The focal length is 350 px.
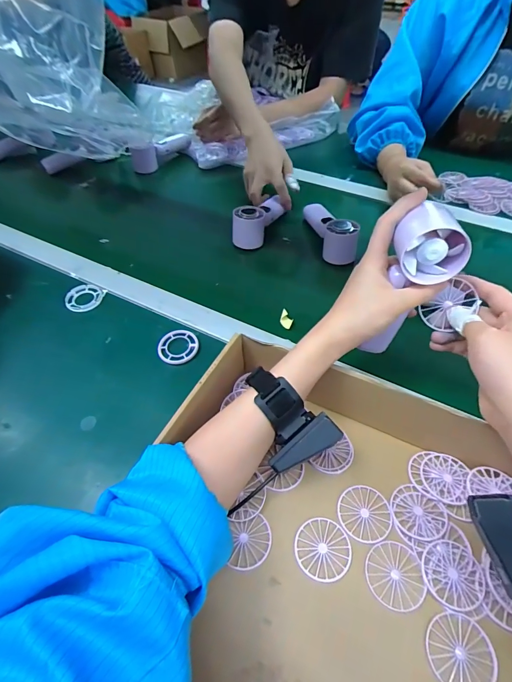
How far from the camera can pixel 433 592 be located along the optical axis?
30.0 cm

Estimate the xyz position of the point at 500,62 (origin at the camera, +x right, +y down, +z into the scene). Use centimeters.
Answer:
(48.4, -55.2, 70.2)

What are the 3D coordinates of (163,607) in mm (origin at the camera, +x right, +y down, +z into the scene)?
(-52, 150, 200)

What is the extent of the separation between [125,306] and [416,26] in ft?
2.729

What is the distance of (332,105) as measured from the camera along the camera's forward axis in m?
0.890

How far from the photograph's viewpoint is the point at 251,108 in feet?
2.339

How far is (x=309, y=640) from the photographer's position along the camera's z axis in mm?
284

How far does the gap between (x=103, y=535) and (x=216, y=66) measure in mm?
905

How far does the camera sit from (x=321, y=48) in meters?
0.917

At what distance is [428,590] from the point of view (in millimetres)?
302

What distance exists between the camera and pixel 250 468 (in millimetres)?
321

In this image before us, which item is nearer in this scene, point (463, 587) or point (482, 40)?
point (463, 587)

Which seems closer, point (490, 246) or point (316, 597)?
point (316, 597)

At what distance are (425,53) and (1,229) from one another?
2.935ft

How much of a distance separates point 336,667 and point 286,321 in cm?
36.5

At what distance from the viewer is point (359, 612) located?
11.73 inches

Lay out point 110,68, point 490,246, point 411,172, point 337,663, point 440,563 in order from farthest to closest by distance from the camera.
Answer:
point 110,68, point 490,246, point 411,172, point 440,563, point 337,663

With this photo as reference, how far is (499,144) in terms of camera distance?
79.9cm

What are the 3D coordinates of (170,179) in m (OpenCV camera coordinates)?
(-0.203, -0.385, 0.844)

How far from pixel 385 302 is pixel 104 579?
0.295 meters

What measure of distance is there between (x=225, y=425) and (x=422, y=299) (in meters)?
0.212

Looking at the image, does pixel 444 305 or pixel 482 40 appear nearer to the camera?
pixel 444 305

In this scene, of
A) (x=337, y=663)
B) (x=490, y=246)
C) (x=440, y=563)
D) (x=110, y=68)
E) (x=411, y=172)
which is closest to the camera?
(x=337, y=663)
